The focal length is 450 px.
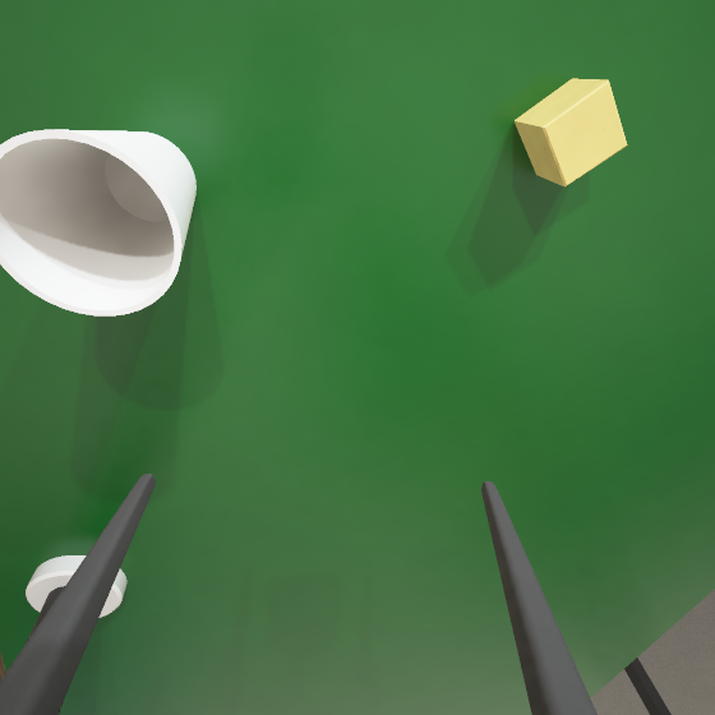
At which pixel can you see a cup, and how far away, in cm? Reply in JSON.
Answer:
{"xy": [93, 217], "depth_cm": 25.3}

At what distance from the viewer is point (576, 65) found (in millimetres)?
274

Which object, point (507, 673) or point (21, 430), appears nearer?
point (21, 430)

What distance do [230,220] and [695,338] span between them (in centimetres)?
41.2

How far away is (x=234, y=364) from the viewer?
357mm

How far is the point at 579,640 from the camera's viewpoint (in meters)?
0.713

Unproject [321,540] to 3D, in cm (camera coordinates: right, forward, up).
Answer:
(-4.0, 49.3, -20.2)

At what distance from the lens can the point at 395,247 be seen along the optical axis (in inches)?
12.67

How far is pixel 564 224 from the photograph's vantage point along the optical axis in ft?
1.079

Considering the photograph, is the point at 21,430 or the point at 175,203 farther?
the point at 21,430

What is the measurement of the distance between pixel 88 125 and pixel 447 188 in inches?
8.76

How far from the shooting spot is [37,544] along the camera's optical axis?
0.439 meters

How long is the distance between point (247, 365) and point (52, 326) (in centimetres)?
13.9

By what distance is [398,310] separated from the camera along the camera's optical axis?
1.149 ft

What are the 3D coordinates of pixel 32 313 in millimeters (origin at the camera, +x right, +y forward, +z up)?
(-229, 314, 31)

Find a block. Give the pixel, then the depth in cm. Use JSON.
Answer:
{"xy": [572, 130], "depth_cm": 25.6}

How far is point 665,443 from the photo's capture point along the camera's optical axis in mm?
478

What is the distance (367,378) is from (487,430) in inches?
5.48
